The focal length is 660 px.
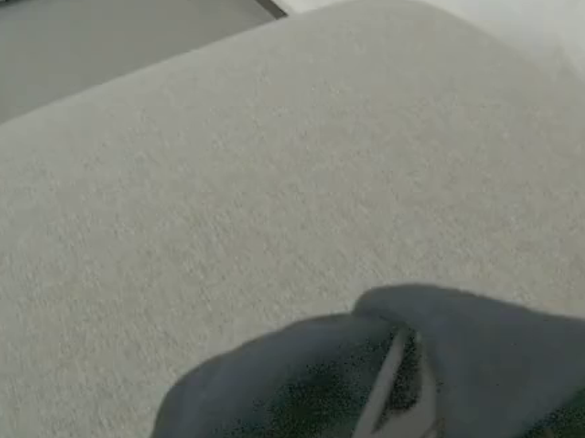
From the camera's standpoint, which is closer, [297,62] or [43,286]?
[43,286]

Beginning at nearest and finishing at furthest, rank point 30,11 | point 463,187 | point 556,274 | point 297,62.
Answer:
point 556,274 < point 463,187 < point 297,62 < point 30,11

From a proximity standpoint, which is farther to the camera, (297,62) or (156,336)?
(297,62)

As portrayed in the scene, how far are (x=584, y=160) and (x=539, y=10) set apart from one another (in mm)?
307

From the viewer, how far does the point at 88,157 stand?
435 millimetres

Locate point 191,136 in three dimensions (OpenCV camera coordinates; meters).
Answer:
(-0.059, -0.050, 0.430)

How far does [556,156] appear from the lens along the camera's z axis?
36.2 centimetres

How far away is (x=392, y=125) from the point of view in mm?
403

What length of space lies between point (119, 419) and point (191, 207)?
124 mm

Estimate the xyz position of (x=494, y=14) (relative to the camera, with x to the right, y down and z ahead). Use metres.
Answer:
(0.207, -0.216, 0.675)

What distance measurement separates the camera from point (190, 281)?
13.49 inches

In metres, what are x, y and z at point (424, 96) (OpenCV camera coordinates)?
(0.083, -0.079, 0.422)

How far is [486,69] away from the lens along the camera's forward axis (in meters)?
0.437

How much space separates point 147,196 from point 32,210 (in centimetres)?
6.5

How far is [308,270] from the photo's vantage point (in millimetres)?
328

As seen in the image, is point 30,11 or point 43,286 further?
point 30,11

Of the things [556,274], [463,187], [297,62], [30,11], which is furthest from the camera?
[30,11]

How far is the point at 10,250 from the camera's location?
395 mm

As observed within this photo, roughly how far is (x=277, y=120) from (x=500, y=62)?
0.156 m

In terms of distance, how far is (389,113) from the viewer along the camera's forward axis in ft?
1.353

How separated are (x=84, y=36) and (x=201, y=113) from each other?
3.756 feet

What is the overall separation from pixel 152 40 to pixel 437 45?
3.442ft

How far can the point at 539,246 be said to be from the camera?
1.022 feet
